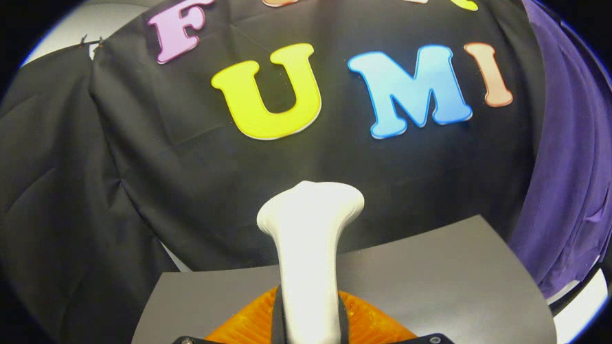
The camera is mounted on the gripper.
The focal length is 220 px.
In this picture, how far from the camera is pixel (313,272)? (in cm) approx. 11.6 centimeters
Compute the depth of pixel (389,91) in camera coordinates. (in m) approx. 0.614 meters
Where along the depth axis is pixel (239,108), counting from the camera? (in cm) approx. 65.1 centimeters
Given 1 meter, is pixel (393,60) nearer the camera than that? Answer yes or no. yes
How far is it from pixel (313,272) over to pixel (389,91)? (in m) approx. 0.657 meters
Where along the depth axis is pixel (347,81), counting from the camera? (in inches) approx. 24.5 inches
